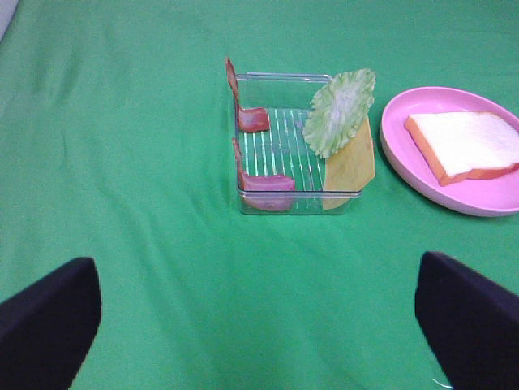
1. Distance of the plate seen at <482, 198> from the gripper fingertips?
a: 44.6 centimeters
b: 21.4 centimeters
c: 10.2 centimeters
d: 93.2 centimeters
a
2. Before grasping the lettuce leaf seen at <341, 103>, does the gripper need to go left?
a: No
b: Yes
a
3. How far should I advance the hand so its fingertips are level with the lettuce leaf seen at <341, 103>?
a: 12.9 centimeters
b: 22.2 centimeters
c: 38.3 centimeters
c
